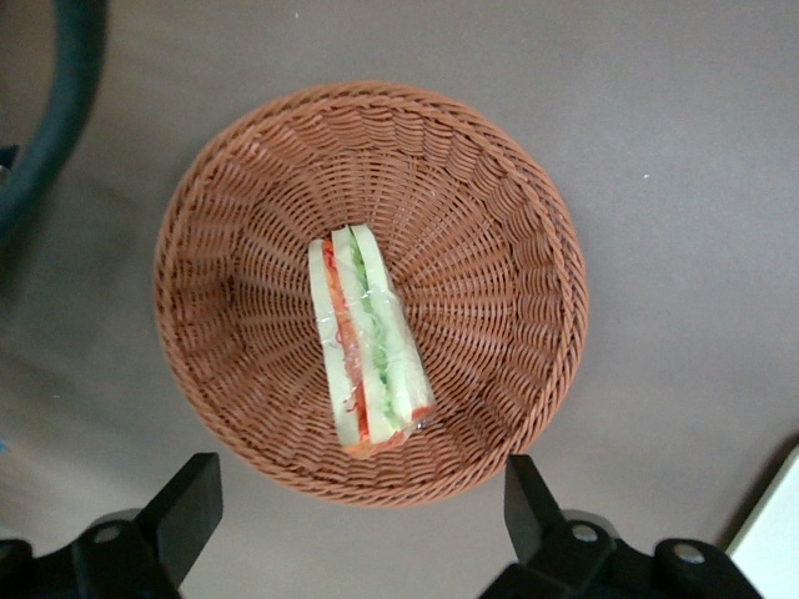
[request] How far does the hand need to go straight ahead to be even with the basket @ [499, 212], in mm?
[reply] approx. 182mm
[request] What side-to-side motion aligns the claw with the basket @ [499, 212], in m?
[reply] right by 0.079m
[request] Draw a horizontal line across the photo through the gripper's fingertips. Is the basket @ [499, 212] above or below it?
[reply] above
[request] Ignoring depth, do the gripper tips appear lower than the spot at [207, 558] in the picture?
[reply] no
